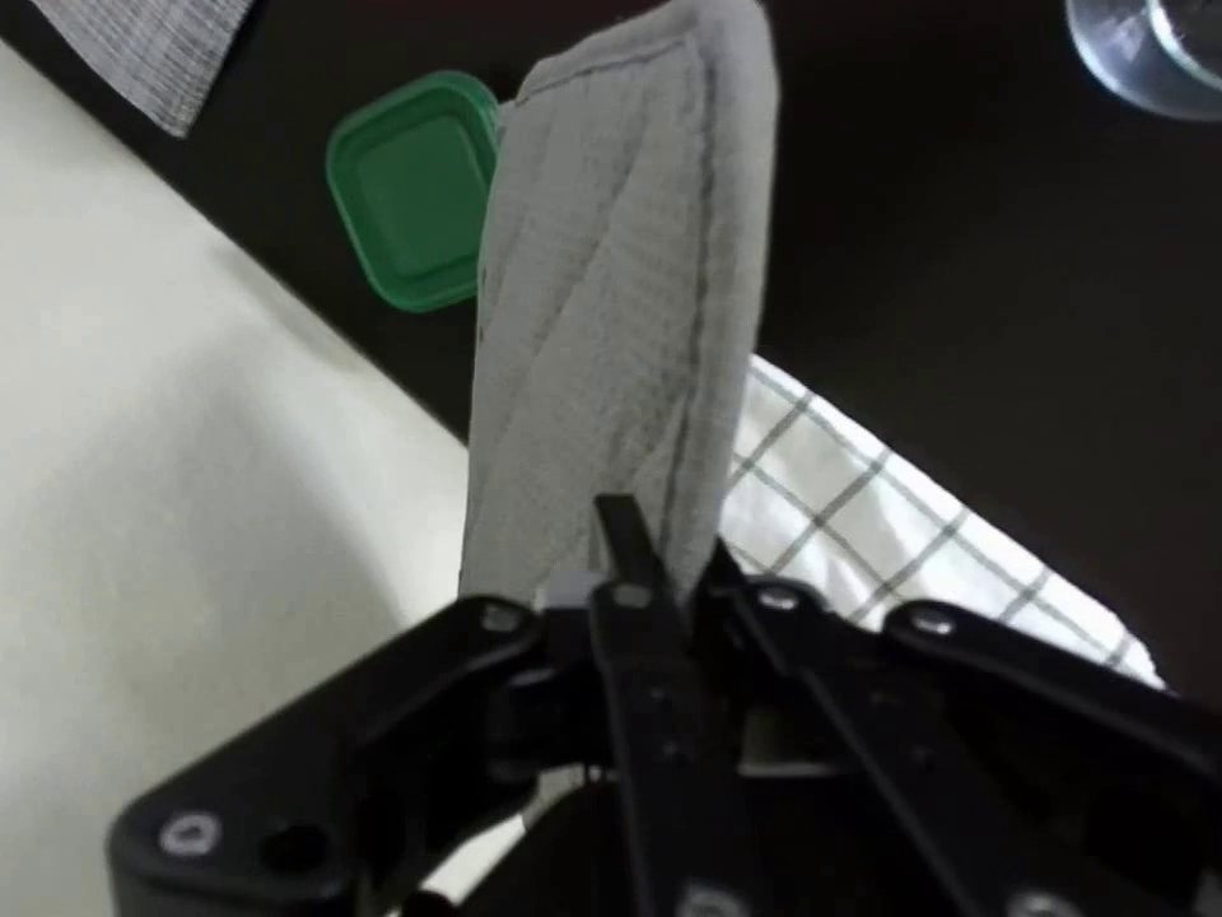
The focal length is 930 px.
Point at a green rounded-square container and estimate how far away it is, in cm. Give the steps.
Location: (414, 144)
Endpoints: (406, 310), (413, 83)
Size in pixels = sqrt((413 - 406)**2 + (310 - 83)**2) = 227 px
True size ~ 9.6 cm
Depth = focal length * true size / size in pixels = 930 * 9.6 / 227 = 39.3 cm
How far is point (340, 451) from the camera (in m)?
0.460
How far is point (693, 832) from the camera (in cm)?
7.6
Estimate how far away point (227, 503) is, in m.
0.419
